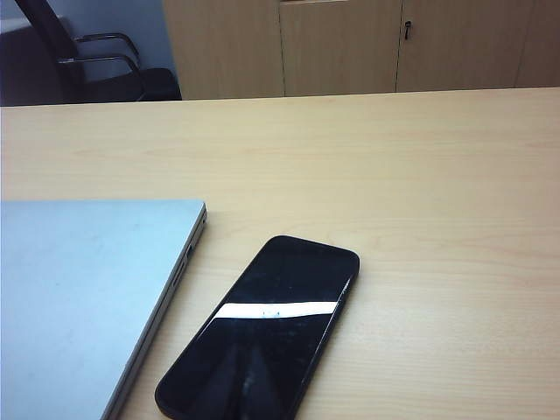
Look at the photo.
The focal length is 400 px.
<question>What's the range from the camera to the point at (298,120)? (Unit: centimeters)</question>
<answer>The depth is 60.3 cm.</answer>
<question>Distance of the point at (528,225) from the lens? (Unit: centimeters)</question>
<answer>Looks like 35.0 cm.</answer>
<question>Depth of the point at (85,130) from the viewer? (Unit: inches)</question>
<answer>It's 24.7 in away.</answer>
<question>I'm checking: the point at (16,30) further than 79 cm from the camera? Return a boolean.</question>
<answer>True</answer>
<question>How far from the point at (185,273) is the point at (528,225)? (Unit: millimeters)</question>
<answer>Around 298 mm.</answer>
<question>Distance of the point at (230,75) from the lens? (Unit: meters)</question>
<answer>Roughly 1.862 m.</answer>
